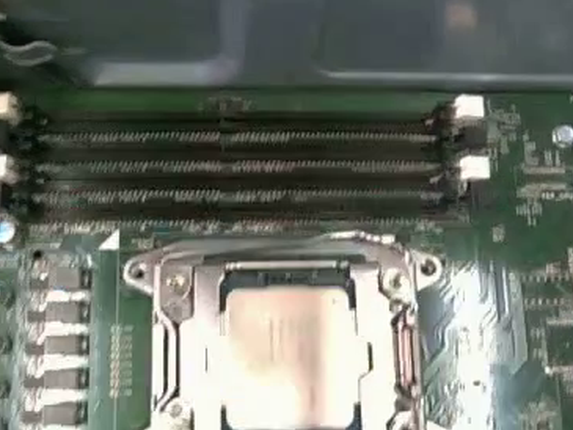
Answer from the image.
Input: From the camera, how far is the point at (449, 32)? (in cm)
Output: roughly 18.9 cm
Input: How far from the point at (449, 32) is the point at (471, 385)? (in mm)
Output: roughly 110 mm
